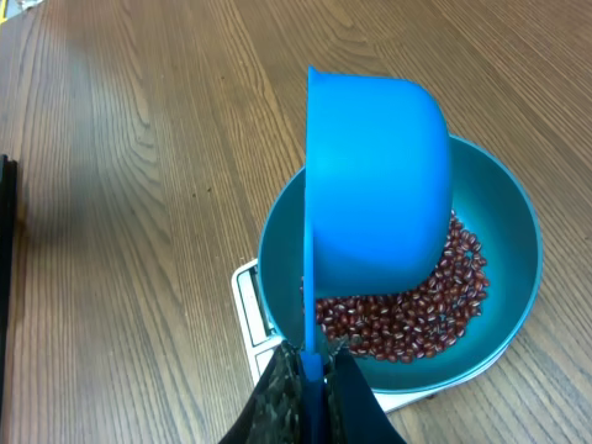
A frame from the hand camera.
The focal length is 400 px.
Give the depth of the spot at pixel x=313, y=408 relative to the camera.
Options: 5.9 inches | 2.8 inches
2.8 inches
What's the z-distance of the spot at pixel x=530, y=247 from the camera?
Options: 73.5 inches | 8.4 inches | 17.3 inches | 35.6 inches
8.4 inches
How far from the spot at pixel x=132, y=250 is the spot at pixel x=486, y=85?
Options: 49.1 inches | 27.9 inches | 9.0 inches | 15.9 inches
15.9 inches
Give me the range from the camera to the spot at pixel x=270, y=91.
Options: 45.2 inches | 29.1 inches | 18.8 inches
18.8 inches
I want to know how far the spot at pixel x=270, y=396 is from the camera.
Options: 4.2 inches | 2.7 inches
2.7 inches
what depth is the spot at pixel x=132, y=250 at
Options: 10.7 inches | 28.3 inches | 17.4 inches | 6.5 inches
17.4 inches
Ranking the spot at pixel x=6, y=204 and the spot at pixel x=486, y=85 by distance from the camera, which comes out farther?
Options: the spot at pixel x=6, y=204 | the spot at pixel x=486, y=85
the spot at pixel x=6, y=204
